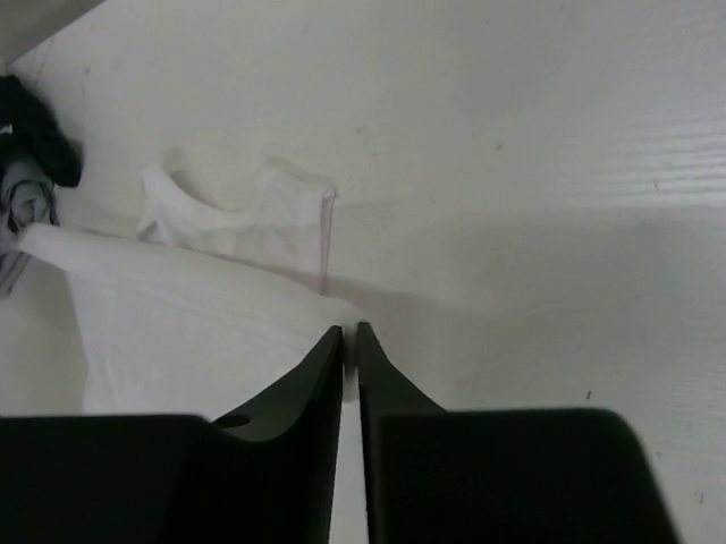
In image terms, is the needed movement of the grey garment at column 26, row 189 to the left or to the right to align it with the gripper?
right

Hey, how would you shift the black garment at column 28, row 127 so it ends up where the grey garment at column 26, row 189 is? Use the camera's left/right, up/down and forward/back.
23 millimeters to the left, 49 millimeters down and 27 millimeters forward

